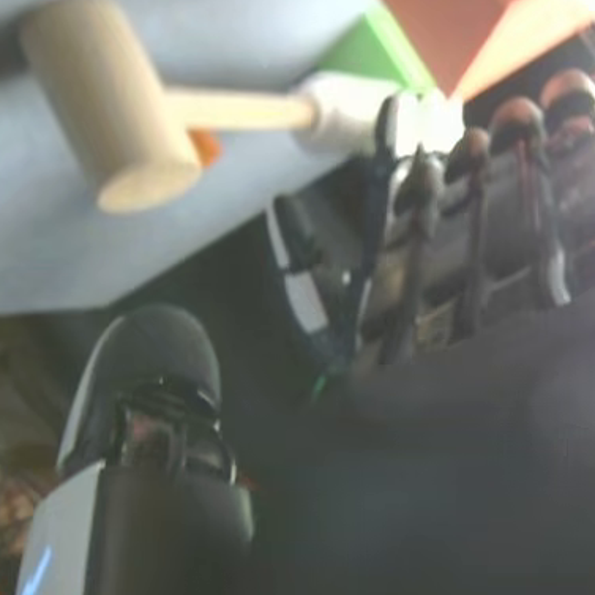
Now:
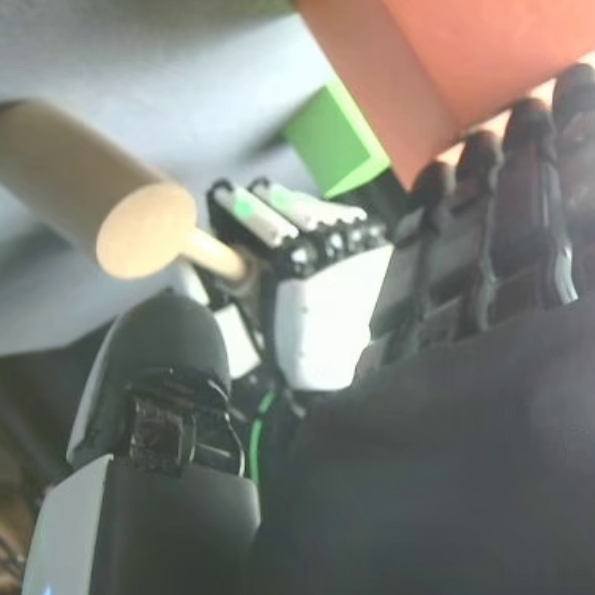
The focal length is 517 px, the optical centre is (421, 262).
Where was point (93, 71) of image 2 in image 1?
out of view
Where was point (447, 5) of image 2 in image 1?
out of view
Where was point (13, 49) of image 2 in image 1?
out of view
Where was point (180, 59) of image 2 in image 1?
out of view
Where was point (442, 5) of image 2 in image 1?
out of view
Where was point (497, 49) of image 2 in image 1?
out of view
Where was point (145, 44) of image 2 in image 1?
out of view
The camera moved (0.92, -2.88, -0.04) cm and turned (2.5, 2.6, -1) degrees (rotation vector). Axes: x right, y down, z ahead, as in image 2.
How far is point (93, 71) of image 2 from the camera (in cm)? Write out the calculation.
In image 1: out of view, so can't triangulate
Depth by eye ≈ 20.4 cm
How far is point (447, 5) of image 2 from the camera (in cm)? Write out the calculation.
In image 1: out of view, so can't triangulate
Depth by eye ≈ 16.4 cm
